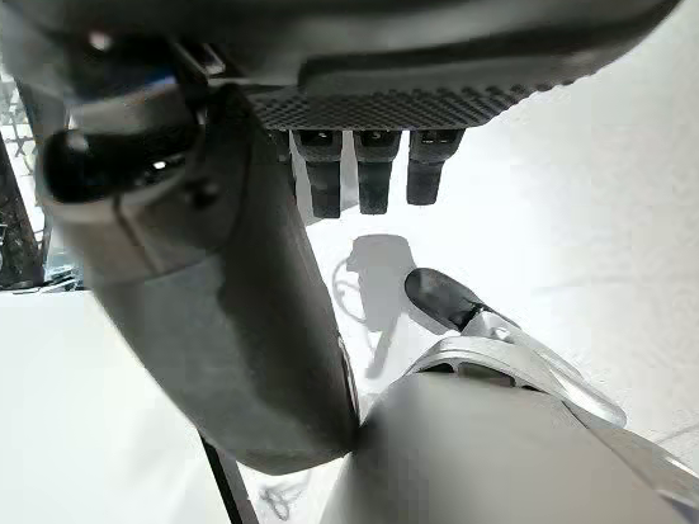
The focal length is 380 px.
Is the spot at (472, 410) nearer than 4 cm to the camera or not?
nope
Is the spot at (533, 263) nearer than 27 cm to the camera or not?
nope
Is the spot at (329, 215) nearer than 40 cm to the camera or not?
yep
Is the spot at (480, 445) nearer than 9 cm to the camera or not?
yep
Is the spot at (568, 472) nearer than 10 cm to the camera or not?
yep
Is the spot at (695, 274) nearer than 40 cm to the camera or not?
nope
